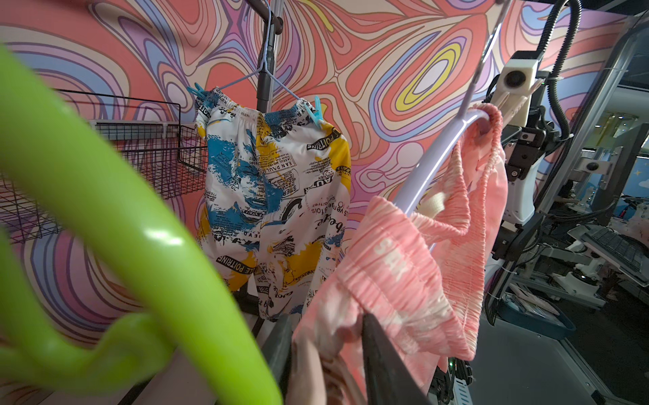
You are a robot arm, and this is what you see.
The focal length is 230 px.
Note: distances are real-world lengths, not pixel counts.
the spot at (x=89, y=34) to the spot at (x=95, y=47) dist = 0.7 inches
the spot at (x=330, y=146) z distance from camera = 15.1 inches
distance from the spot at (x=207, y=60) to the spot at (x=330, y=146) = 19.1 inches
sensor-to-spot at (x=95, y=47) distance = 15.5 inches
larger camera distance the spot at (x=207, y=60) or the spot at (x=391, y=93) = the spot at (x=391, y=93)
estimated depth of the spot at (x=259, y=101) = 19.4 inches
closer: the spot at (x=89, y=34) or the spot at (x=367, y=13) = the spot at (x=89, y=34)
